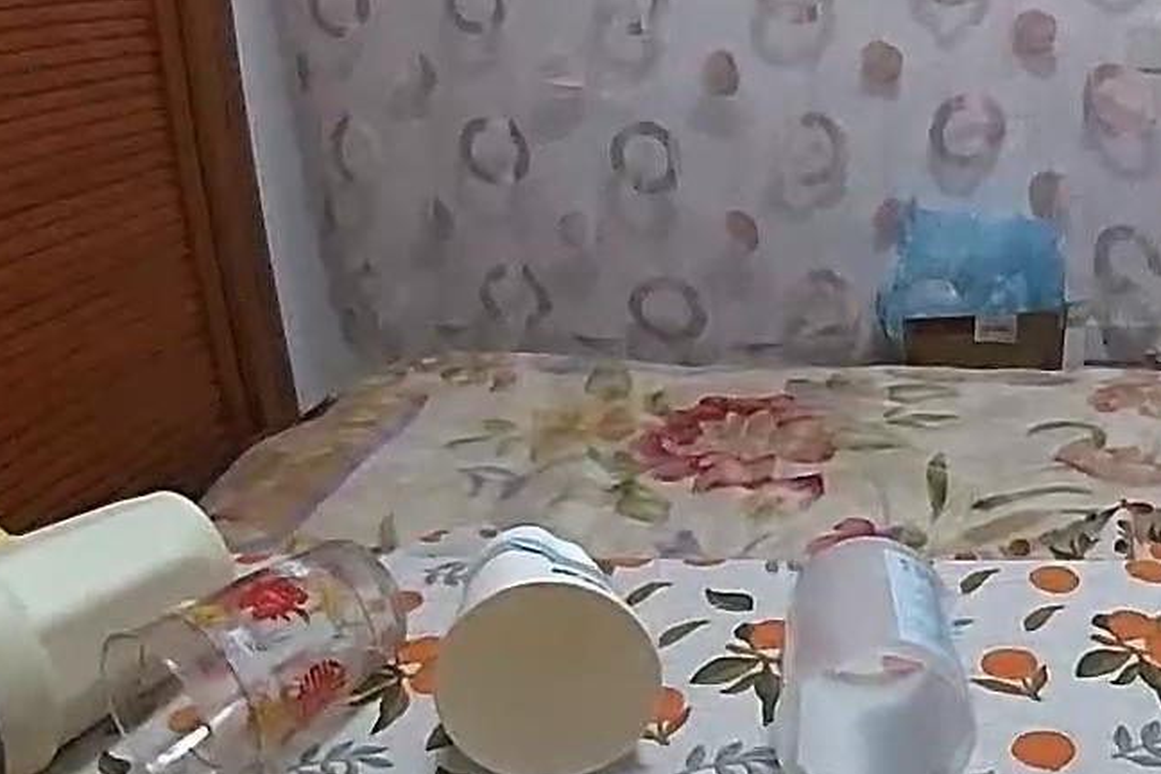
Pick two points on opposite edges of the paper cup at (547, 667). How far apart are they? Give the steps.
Actual span: about 7.0 cm
Edges: (454, 620), (649, 718)
Span in pixels = sqrt((649 - 454)^2 + (718 - 620)^2) = 218 px
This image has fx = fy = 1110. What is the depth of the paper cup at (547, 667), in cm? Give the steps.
Distance from the camera = focal length * actual span / span in pixels = 1110 * 7.0 / 218 = 35.6 cm
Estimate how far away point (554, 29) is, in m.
2.106
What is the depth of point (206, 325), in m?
1.399
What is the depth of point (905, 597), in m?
0.331
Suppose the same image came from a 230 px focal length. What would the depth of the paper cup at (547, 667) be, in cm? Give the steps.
Distance from the camera = focal length * actual span / span in pixels = 230 * 7.0 / 218 = 7.4 cm
